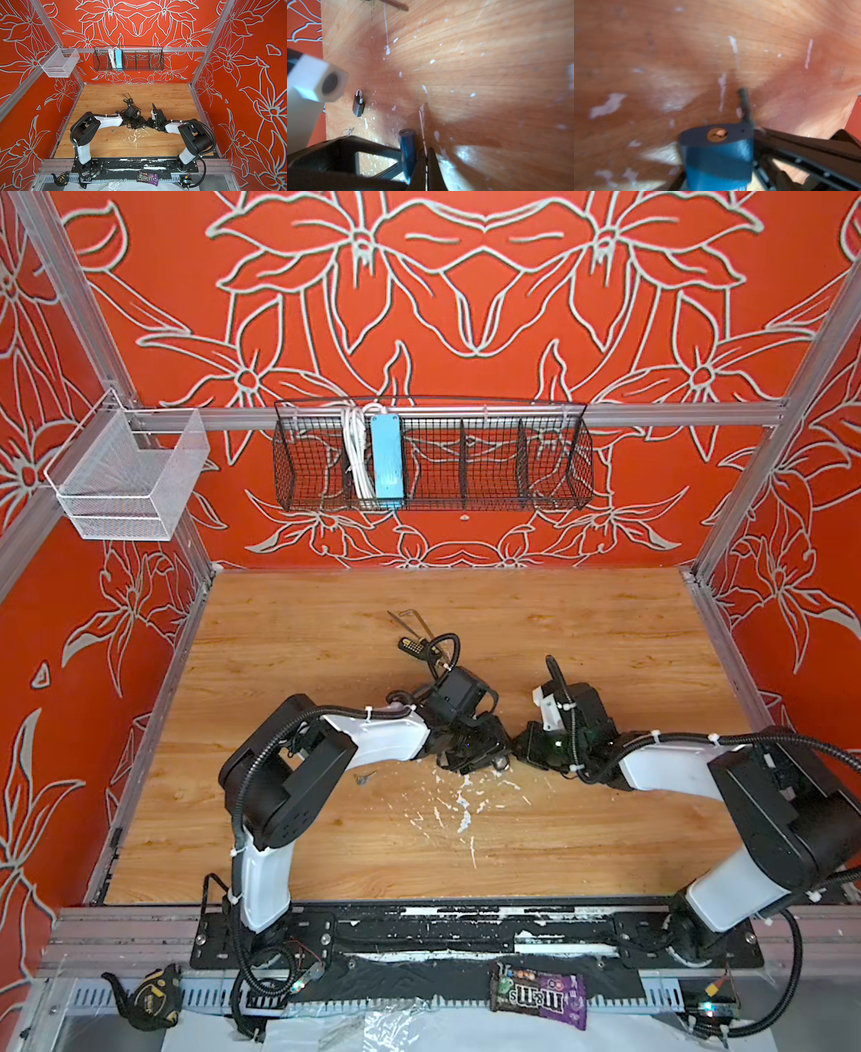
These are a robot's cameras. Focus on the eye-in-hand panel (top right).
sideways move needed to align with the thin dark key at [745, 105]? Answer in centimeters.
1.1 centimeters right, roughly.

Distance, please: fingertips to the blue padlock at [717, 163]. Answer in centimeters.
2.2 centimeters.

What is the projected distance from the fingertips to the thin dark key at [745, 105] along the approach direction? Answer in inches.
1.4 inches forward.

